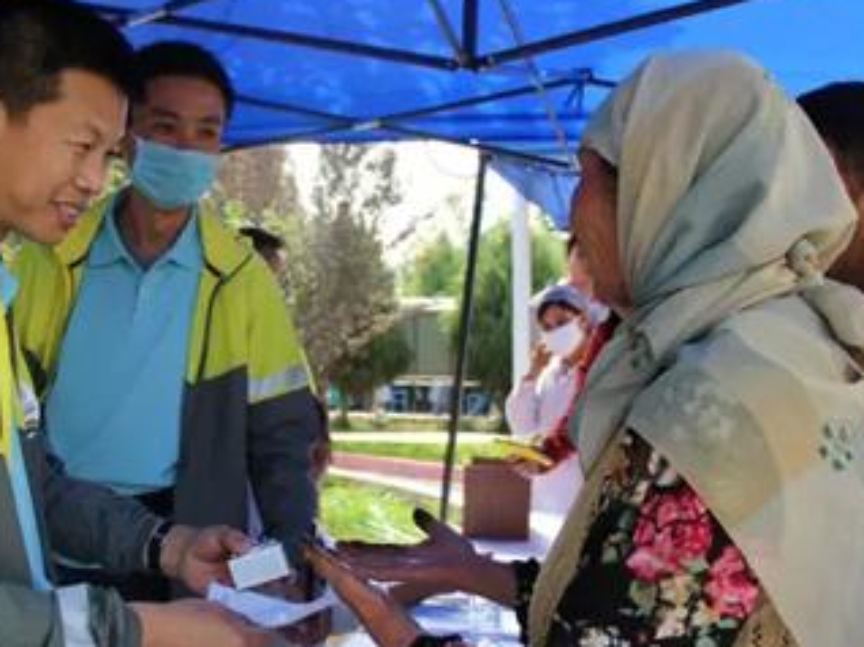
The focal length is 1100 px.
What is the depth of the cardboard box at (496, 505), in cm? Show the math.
Opposite edges: (496, 459), (496, 541)
True size ≈ 27.2 cm
Size in the image = 541 - 459 = 82 px
Depth = focal length * true size / size in the image = 1100 * 27.2 / 82 = 364.9 cm
